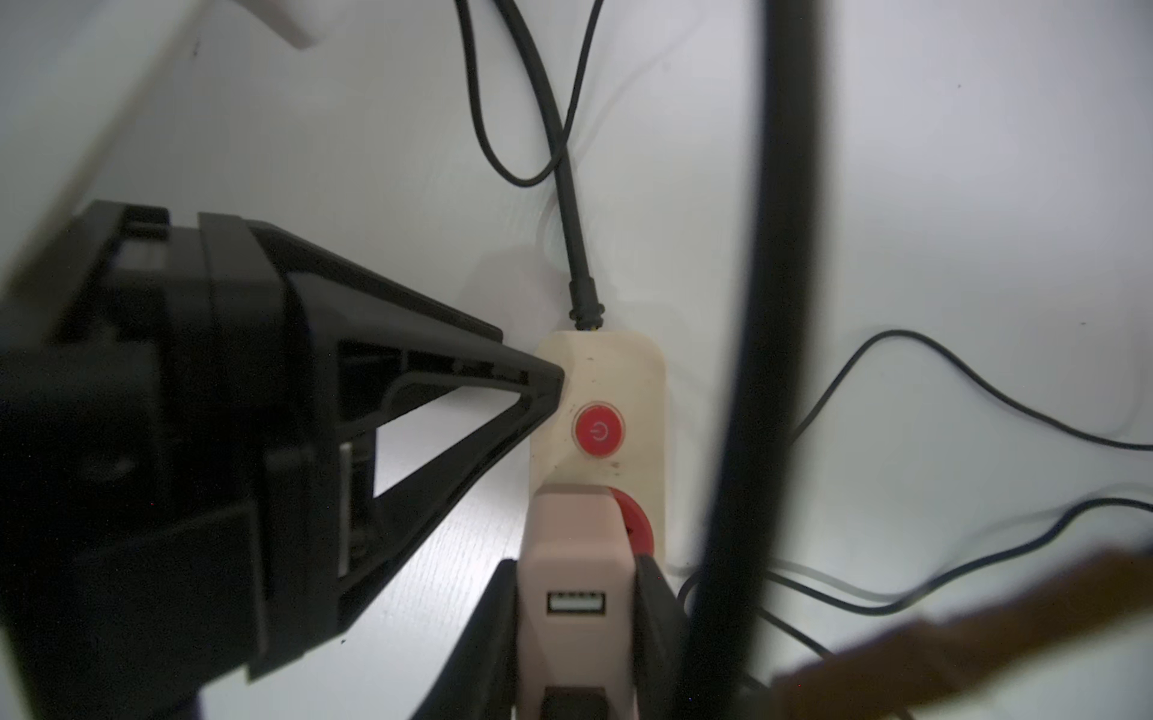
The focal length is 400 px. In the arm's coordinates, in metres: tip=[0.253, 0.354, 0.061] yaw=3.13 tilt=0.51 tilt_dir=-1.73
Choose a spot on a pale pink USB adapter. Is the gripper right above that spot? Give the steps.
Pale pink USB adapter: pixel (574, 566)
Spot straight below the gripper: (560, 502)
Gap right in the image ≈ -0.002 m
Gap up in the image ≈ 0.011 m (measured parallel to the ground, though from here the point appears below the landing spot)
Image right, in the arm's axes = (cos(yaw), sin(yaw)) = (cos(3.13), sin(3.13)) = (-1.000, 0.012)
Image up, in the arm's axes = (-sin(yaw), cos(yaw)) = (-0.012, -1.000)
Move = gap right * image right + gap up * image up = -0.002 * (-1.000, 0.012) + 0.011 * (-0.012, -1.000) = (0.002, -0.011) m
New position = tip + move = (0.253, 0.354) + (0.002, -0.011) = (0.255, 0.343) m
Length of the move = sqrt(0.002^2 + (-0.011)^2) = 0.011 m
Lined up (within 0.02 m)? 0.011 < 0.02, so yes
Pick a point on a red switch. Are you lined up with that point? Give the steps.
Red switch: pixel (598, 428)
Spot straight below the gripper: (560, 502)
Gap right in the image ≈ 0.011 m
Gap up in the image ≈ 0.028 m
Image right, in the arm's axes = (cos(yaw), sin(yaw)) = (cos(3.13), sin(3.13)) = (-1.000, 0.012)
Image up, in the arm's axes = (-sin(yaw), cos(yaw)) = (-0.012, -1.000)
Move = gap right * image right + gap up * image up = 0.011 * (-1.000, 0.012) + 0.028 * (-0.012, -1.000) = (-0.011, -0.028) m
New position = tip + move = (0.253, 0.354) + (-0.011, -0.028) = (0.242, 0.326) m
Length of the move = sqrt((-0.011)^2 + (-0.028)^2) = 0.030 m
Lined up (within 0.02 m)? 0.030 >= 0.02, so no
